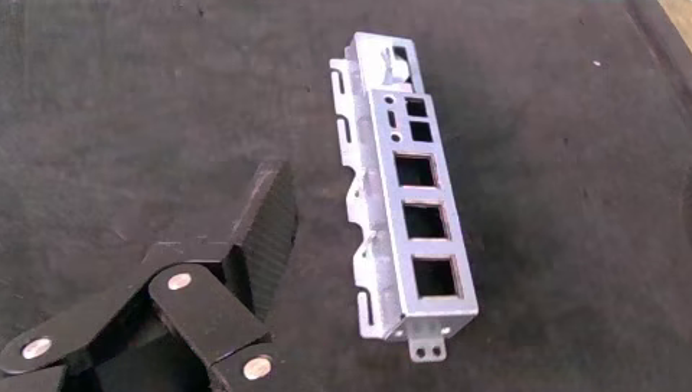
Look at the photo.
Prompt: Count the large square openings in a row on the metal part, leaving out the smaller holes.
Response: Three openings

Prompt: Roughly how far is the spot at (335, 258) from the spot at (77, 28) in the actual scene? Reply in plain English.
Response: About 0.13 m.

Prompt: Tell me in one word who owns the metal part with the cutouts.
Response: Unknown

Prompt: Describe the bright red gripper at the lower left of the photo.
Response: The gripper is black, not red.

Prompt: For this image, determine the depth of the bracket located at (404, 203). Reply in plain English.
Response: About 0.22 m from the camera.

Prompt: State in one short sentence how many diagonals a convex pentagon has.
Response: A convex pentagon has five diagonals.

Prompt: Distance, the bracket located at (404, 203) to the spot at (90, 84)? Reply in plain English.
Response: 0.12 m or so.

